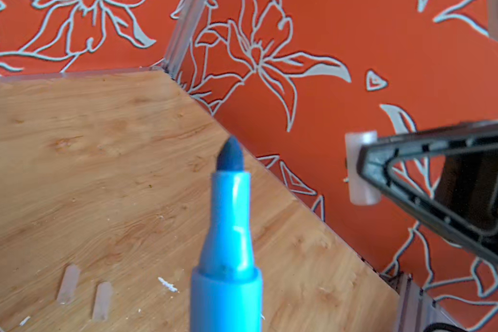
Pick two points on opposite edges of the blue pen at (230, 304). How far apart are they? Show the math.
Actual span: about 1.4 cm
Edge pixels: (190, 303), (261, 305)
Apparent span = sqrt((261 - 190)^2 + (305 - 303)^2) = 71 px
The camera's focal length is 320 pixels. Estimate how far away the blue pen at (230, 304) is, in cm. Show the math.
Distance = focal length * actual span / apparent span = 320 * 1.4 / 71 = 6.3 cm
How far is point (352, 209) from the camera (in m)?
0.723
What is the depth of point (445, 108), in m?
0.578
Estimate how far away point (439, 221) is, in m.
0.159
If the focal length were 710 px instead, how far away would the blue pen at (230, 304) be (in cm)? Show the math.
Distance = focal length * actual span / apparent span = 710 * 1.4 / 71 = 14.0 cm
